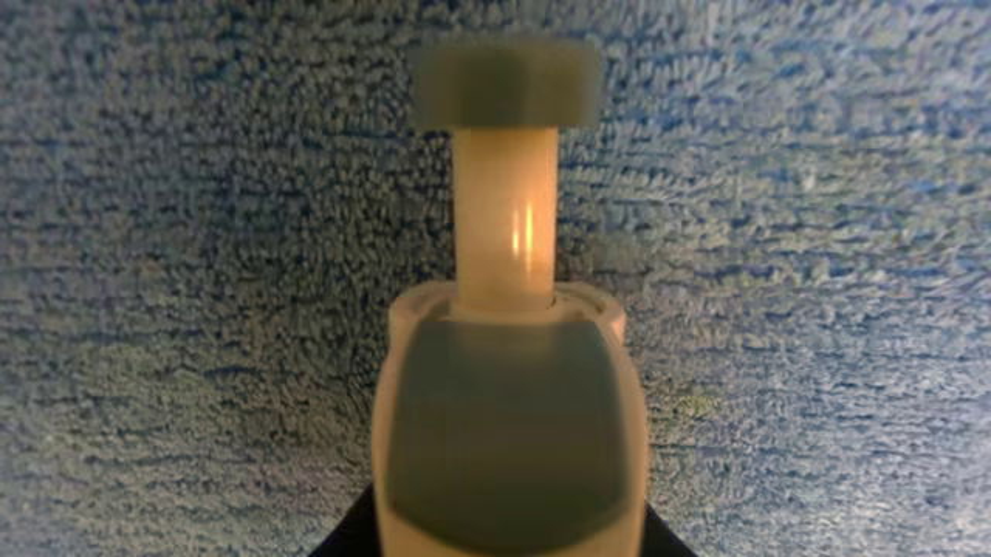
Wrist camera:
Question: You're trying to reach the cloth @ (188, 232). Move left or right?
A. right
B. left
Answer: B

